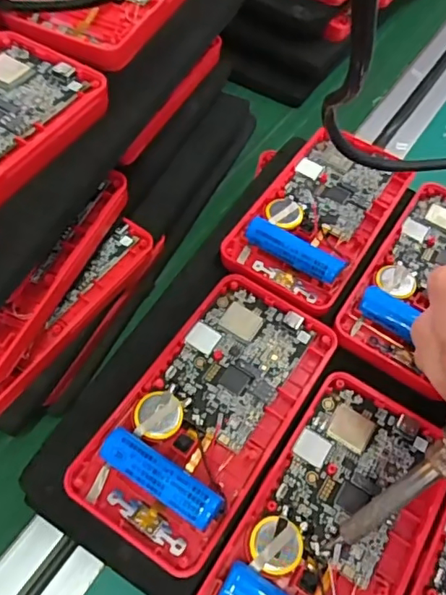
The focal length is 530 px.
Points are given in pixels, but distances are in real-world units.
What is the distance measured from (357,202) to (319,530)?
0.17 metres

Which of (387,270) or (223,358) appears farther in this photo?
(387,270)

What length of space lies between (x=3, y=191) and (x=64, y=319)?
0.245ft

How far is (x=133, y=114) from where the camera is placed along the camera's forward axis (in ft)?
0.78

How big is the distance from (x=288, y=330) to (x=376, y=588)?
0.354ft

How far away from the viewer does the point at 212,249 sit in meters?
0.28

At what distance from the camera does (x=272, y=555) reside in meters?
0.19

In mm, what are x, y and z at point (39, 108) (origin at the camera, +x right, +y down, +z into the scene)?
(-76, -78, 220)

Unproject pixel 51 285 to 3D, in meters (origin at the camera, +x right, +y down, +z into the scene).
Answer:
(-0.075, -0.005, 0.232)

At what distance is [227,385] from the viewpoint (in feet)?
0.75

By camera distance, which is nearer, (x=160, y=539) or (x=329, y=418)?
(x=160, y=539)

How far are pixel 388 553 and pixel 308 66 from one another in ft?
1.11

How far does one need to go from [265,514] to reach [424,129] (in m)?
0.31

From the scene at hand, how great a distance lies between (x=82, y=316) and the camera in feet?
0.84

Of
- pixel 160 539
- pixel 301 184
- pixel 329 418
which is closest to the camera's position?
pixel 160 539

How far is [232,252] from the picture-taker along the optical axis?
0.27 meters

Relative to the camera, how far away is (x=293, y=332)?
0.24m

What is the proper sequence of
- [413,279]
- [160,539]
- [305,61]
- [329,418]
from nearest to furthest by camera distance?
[160,539] < [329,418] < [413,279] < [305,61]

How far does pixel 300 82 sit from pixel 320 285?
0.21m

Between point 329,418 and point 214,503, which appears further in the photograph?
point 329,418

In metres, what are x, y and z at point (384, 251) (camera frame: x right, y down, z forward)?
(0.084, -0.024, 0.273)

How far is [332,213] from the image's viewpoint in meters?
0.28

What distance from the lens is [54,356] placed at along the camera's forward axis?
0.810 ft
